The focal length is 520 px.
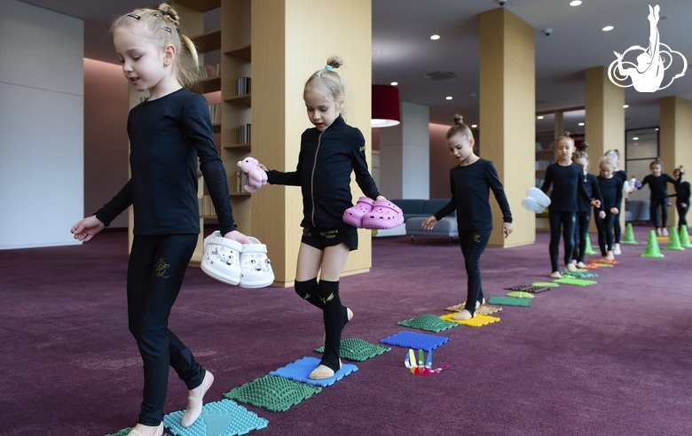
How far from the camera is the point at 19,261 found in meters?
6.23

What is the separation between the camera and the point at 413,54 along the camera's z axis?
1059 cm

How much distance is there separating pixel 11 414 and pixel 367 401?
126 cm

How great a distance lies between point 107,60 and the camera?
11188mm

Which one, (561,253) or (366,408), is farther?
(561,253)

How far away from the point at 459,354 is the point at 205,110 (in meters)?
1.71

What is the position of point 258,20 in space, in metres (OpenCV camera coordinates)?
(-0.80, -1.80, 4.71)

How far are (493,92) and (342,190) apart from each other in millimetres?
6989

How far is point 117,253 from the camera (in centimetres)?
732

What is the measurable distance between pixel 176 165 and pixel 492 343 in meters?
1.95

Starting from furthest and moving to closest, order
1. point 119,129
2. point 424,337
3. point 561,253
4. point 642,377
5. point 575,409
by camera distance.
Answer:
point 119,129 → point 561,253 → point 424,337 → point 642,377 → point 575,409

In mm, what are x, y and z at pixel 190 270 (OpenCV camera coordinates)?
(-1688, 572, 5598)

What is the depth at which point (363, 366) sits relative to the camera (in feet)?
7.70

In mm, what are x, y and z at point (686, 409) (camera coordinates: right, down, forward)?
(1217, 687, 1847)

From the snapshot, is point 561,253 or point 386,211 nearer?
point 386,211

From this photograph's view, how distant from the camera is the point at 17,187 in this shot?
25.4ft

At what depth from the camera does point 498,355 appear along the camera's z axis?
8.23 ft

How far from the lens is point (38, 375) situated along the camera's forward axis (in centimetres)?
221

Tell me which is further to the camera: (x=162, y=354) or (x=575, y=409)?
(x=575, y=409)

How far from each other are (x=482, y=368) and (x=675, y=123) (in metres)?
15.1

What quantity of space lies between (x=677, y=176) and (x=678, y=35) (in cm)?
316

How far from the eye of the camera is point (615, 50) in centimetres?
1035

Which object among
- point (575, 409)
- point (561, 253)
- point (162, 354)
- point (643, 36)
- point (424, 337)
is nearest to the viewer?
point (162, 354)
